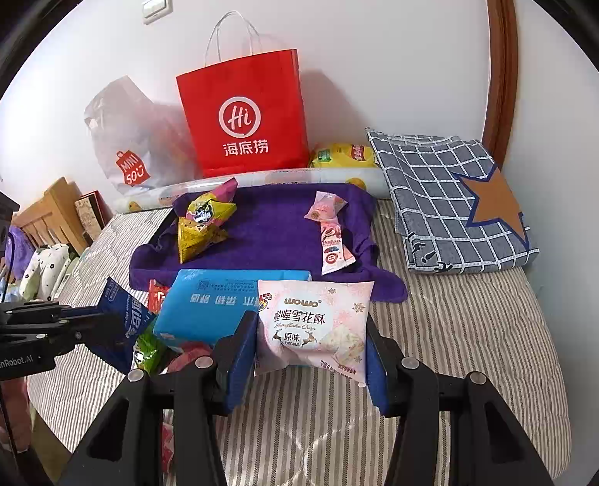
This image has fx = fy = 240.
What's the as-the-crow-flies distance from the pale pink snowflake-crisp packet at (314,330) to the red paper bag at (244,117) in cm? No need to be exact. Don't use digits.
Forty-one centimetres
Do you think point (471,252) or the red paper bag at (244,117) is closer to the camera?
Point (471,252)
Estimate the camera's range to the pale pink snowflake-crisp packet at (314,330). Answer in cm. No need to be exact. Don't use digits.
Nine centimetres
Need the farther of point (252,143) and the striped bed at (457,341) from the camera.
Point (252,143)
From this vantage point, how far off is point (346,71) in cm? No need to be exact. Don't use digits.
Forty-one centimetres
